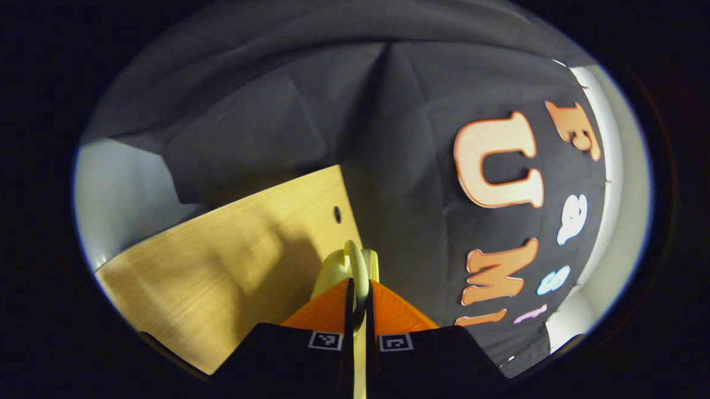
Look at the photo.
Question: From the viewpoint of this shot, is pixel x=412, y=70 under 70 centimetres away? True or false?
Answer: True.

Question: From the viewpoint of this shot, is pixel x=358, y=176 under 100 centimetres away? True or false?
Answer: True.

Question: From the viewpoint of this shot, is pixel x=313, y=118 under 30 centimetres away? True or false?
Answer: False.

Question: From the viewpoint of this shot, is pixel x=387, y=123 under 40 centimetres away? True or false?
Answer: False.

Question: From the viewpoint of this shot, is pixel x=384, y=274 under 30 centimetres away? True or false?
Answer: False.

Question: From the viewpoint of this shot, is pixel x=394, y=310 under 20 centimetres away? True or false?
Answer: True.

